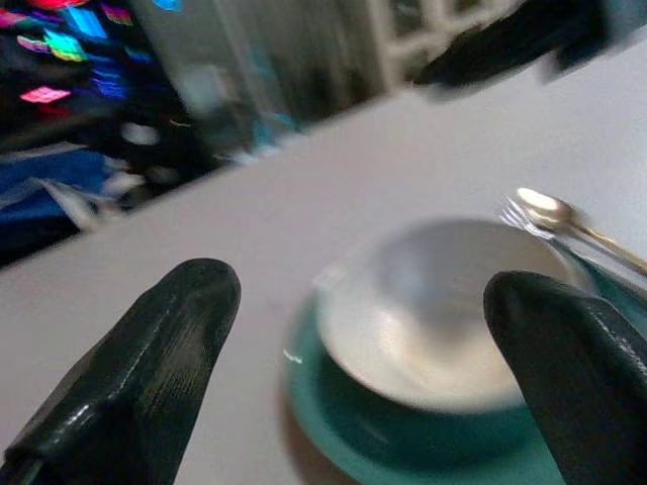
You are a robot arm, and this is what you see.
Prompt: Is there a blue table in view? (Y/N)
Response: N

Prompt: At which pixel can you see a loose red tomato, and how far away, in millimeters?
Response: can't see any loose red tomato

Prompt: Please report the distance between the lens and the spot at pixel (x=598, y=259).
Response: 313 mm

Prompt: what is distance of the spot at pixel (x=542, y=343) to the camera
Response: 80 mm

